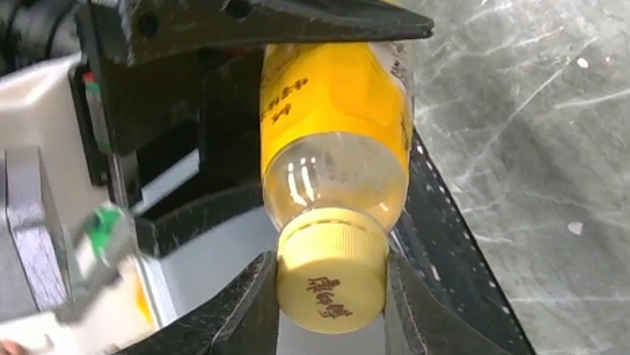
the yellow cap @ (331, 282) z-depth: 5.4 inches
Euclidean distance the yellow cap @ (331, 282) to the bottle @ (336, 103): 2.7 inches
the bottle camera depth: 7.1 inches
